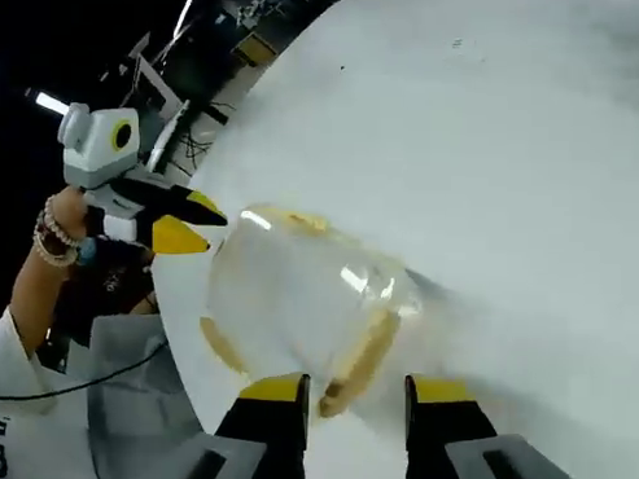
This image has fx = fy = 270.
the spot at pixel <462, 167> depth (from camera) (inches) ... 8
the spot at pixel <551, 416> depth value (inches) ... 4
depth at the spot at pixel <300, 192> (inches) ... 13
camera range to the spot at pixel <436, 55> (inches) ... 11
